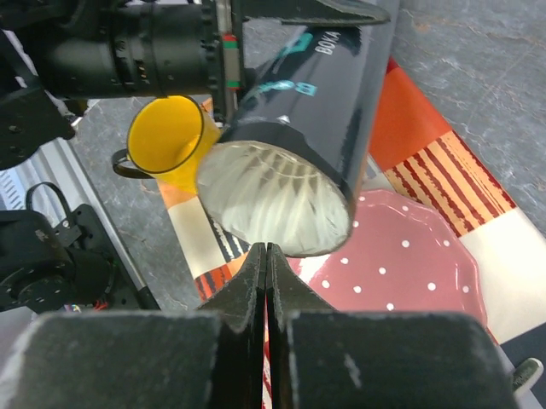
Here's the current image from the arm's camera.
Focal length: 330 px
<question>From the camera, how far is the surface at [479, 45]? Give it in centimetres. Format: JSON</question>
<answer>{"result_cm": 35.4}</answer>
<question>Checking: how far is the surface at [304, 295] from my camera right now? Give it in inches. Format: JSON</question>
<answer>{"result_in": 3.5}</answer>
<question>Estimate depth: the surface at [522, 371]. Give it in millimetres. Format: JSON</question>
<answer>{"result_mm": 273}</answer>
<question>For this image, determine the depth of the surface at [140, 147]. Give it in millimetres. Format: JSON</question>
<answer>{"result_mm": 352}</answer>
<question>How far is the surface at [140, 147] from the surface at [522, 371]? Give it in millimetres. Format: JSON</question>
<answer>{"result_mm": 407}</answer>
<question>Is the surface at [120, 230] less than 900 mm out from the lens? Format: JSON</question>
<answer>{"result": true}</answer>
